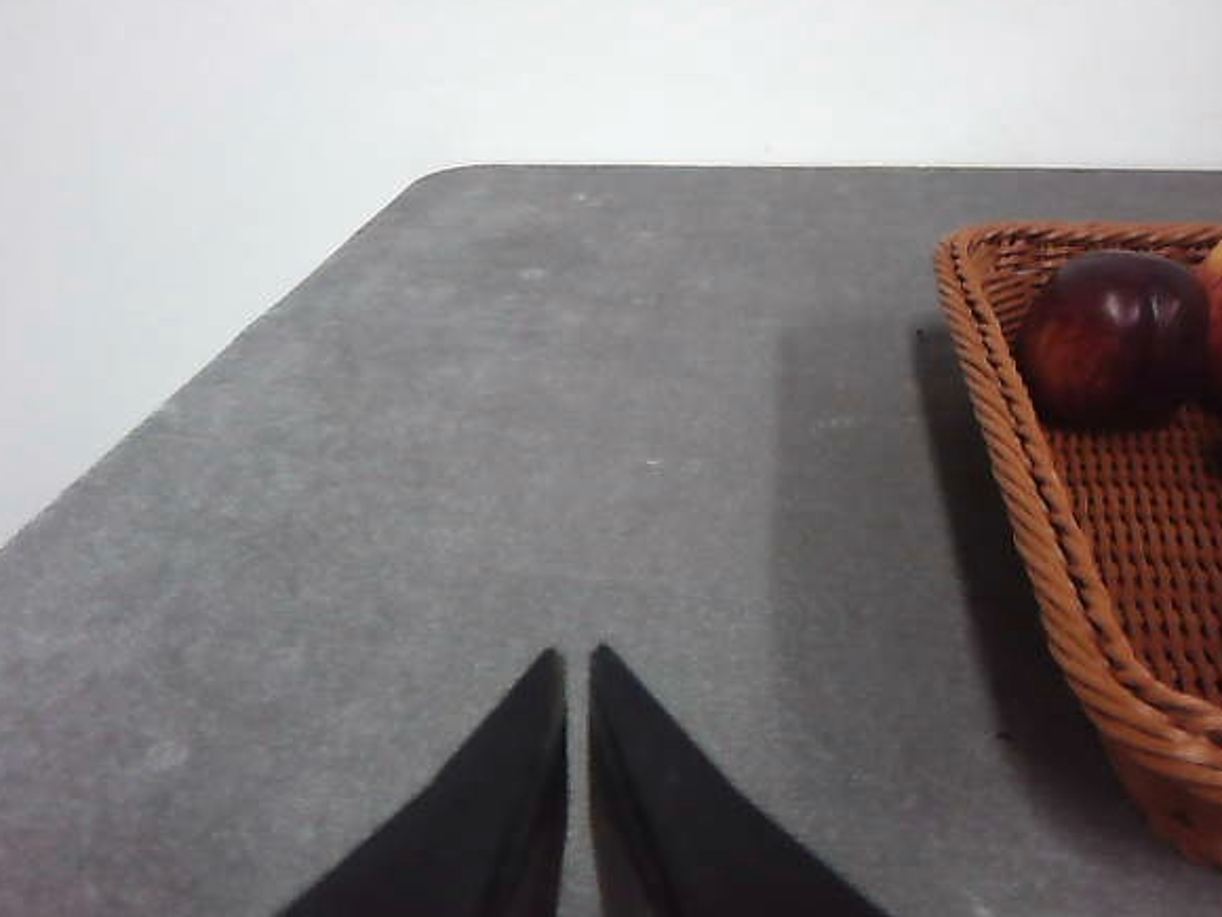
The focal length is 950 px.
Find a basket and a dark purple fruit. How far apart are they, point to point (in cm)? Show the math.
Basket: pixel (1121, 517), depth ≈ 31.9 cm
Dark purple fruit: pixel (1117, 327), depth ≈ 33.2 cm
Gap in the image plane ≈ 6.5 cm
Depth gap = 33.2 - 31.9 = 1.3 cm
Distance = √(gap in the image plane² + depth gap²) = √(6.5² + 1.3²) = 6.6 cm
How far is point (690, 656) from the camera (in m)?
0.285
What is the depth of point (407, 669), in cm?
28.4
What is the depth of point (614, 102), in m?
0.695
